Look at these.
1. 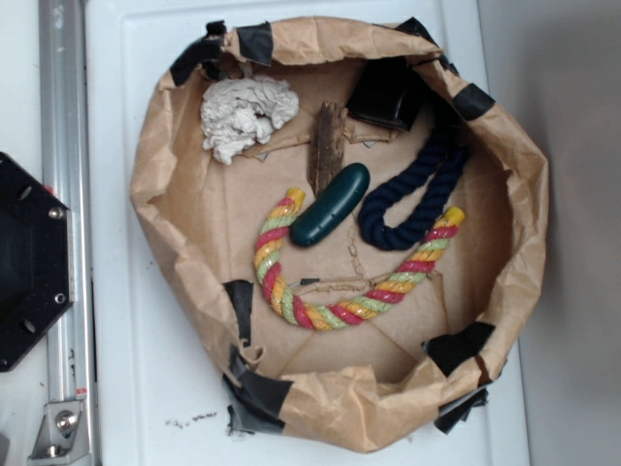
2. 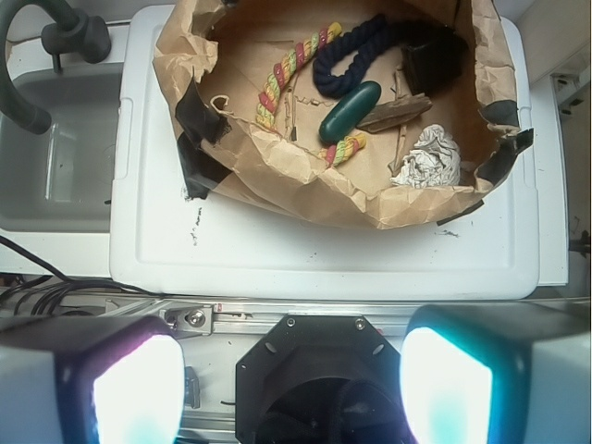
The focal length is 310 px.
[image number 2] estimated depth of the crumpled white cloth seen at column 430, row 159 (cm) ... 25
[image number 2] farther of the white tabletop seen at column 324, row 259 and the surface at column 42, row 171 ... surface at column 42, row 171
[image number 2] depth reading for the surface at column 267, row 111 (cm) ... 27
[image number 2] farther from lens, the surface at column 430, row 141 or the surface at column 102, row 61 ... surface at column 102, row 61
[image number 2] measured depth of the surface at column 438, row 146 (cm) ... 25
